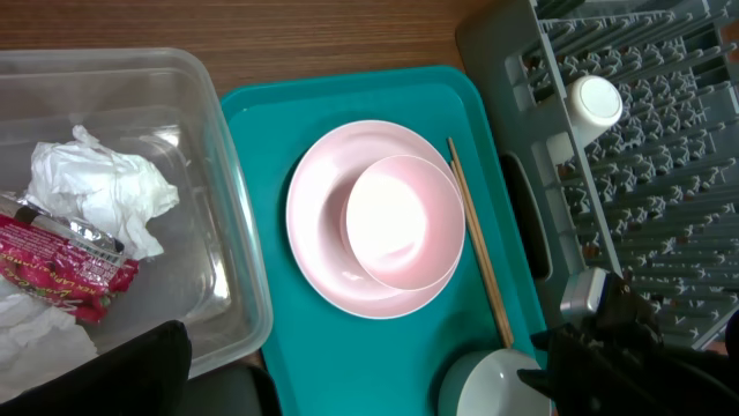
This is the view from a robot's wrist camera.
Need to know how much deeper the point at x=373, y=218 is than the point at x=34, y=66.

Roughly 6.6 in farther from the camera.

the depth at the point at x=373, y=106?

15.3 in or so.

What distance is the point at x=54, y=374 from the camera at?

9.5 in.

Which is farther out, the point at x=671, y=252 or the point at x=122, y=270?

The point at x=671, y=252, it's more distant.

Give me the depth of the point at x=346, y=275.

That's 13.5 in.

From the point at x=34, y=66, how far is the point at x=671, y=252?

They're about 28.3 in apart.

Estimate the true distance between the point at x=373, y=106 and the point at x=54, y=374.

Roughly 13.1 in.

